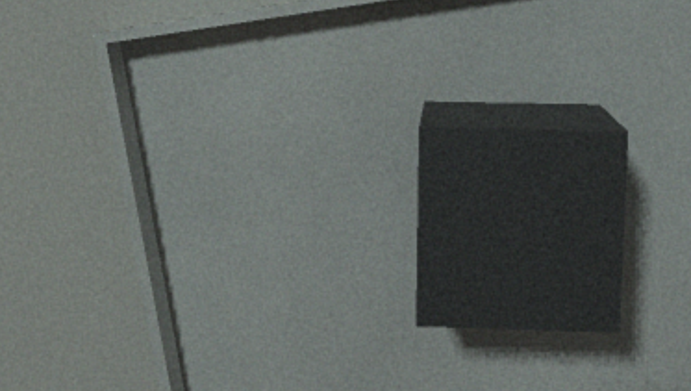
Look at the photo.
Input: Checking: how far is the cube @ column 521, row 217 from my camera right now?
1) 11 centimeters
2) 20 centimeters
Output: 2) 20 centimeters
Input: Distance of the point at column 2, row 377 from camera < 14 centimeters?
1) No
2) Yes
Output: 1) No
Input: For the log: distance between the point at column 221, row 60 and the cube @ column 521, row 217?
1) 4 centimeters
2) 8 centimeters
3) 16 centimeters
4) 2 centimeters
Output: 2) 8 centimeters
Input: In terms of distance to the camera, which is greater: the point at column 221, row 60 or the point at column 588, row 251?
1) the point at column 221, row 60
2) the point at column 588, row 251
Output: 1) the point at column 221, row 60
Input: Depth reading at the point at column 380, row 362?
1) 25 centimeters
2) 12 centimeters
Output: 1) 25 centimeters
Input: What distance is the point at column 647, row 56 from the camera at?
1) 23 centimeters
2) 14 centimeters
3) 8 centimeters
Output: 1) 23 centimeters
